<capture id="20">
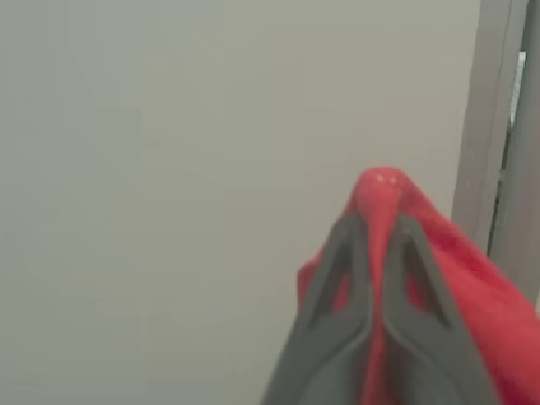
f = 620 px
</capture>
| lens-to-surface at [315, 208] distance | 40.2 cm |
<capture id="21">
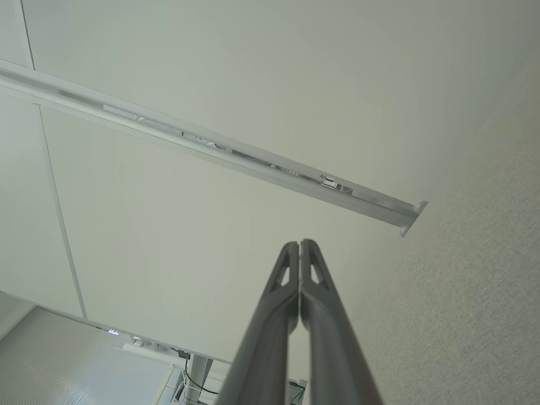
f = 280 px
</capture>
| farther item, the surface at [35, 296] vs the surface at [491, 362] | the surface at [35, 296] |
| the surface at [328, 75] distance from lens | 59.2 cm |
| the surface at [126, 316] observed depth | 124.6 cm |
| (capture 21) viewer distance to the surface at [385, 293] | 41.2 cm |
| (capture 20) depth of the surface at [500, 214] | 41.9 cm |
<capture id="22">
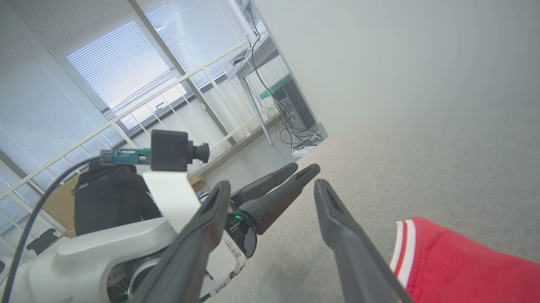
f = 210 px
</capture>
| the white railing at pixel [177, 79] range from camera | 227.7 cm |
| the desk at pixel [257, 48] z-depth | 114.8 cm |
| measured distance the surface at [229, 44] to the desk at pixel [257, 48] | 151.1 cm |
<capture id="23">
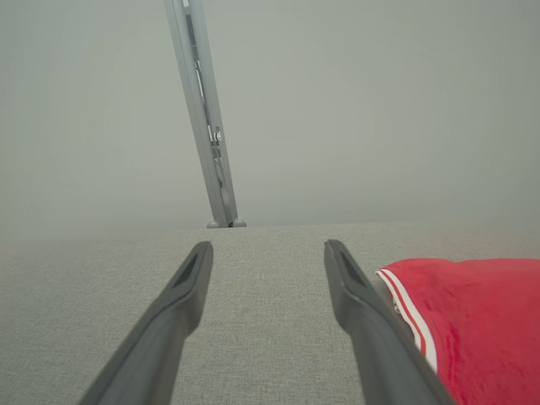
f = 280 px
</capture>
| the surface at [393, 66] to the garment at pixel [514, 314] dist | 56.5 cm |
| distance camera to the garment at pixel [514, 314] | 20.1 cm |
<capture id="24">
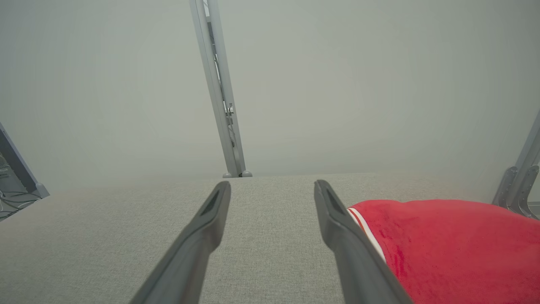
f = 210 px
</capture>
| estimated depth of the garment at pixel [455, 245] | 20.8 cm |
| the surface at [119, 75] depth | 70.4 cm |
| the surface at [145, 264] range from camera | 29.0 cm |
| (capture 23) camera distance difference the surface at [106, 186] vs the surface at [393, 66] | 19.9 cm |
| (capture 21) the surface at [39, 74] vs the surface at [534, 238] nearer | the surface at [534, 238] |
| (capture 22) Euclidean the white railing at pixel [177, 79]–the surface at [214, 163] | 103.5 cm |
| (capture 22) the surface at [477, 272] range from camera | 15.3 cm |
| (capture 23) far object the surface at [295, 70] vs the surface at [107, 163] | the surface at [107, 163] |
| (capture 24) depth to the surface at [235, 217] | 36.5 cm |
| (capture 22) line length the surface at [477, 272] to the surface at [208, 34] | 278.1 cm |
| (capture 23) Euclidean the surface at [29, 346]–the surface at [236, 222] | 58.4 cm |
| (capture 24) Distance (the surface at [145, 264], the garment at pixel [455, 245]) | 38.1 cm |
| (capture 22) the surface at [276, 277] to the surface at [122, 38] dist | 268.5 cm |
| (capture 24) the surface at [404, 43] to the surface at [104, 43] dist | 92.8 cm |
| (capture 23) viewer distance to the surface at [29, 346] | 27.5 cm |
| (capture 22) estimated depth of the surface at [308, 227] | 32.5 cm |
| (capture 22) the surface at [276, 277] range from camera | 28.6 cm |
